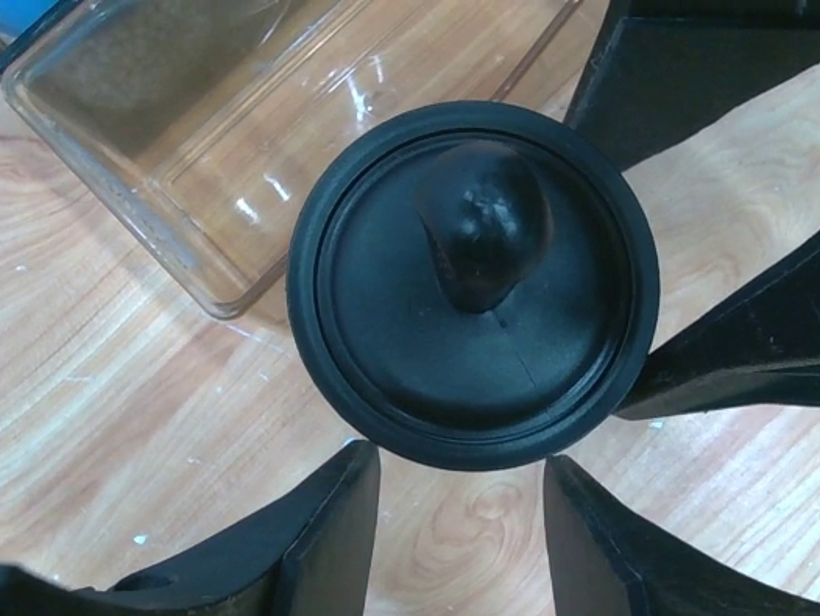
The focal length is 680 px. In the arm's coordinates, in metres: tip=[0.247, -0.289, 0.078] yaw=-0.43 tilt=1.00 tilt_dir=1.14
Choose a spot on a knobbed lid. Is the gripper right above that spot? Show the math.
Knobbed lid: pixel (471, 281)
Going straight down, the gripper lands at: (459, 465)
Error right in the image ≈ 0.002 m
Error up in the image ≈ 0.021 m
Image right, in the arm's axes = (cos(yaw), sin(yaw)) = (cos(-0.43), sin(-0.43)) = (0.909, -0.417)
Image up, in the arm's axes = (-sin(yaw), cos(yaw)) = (0.417, 0.909)
Move = error right × image right + error up × image up = 0.002 × (0.909, -0.417) + 0.021 × (0.417, 0.909) = (0.011, 0.018) m
Target = tip + move = (0.247, -0.289) + (0.011, 0.018) = (0.258, -0.271) m
Distance to move = √(0.011² + 0.018²) = 0.021 m
Lined up (within 0.02 m)? 0.021 ≥ 0.02, so no
